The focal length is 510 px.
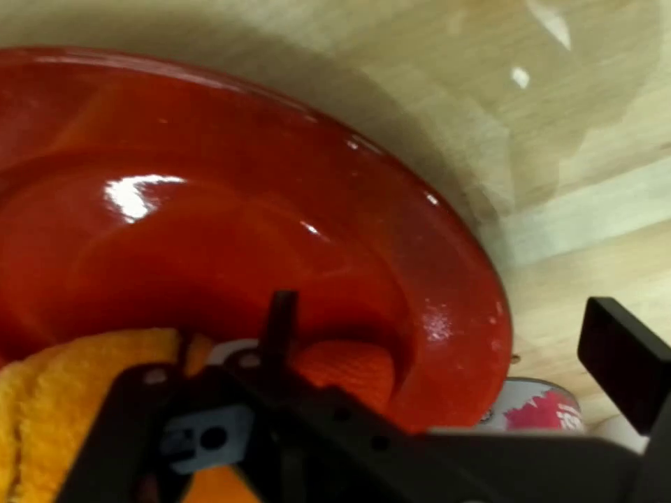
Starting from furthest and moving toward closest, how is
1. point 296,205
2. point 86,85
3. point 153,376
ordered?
point 296,205
point 86,85
point 153,376

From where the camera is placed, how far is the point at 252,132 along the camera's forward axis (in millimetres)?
139

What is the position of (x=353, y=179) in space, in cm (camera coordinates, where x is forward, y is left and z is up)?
(14.7, -0.5, 2.1)

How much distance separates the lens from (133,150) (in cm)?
15.2

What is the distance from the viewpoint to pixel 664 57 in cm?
13.2

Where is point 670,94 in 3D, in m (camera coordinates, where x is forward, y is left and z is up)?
(0.138, -0.092, 0.043)

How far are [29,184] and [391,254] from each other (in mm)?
118

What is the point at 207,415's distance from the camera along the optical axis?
10.9 centimetres

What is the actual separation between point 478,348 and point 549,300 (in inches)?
1.32

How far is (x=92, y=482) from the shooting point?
79mm

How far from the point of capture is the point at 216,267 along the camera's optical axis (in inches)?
7.41

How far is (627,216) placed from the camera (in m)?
0.17

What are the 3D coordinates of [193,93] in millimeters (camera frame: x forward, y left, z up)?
(130, 36, 40)

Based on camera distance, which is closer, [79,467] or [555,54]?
[79,467]

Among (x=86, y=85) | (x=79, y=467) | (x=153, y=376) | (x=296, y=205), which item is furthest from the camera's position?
(x=296, y=205)

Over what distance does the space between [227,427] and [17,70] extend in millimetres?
101

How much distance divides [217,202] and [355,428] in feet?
0.34

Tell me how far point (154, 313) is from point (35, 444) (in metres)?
0.06

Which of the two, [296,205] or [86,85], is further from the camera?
[296,205]

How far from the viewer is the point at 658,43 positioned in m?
0.13

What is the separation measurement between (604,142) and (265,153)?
99mm

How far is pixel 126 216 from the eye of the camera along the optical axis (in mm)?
174

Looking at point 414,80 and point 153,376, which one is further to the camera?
point 414,80
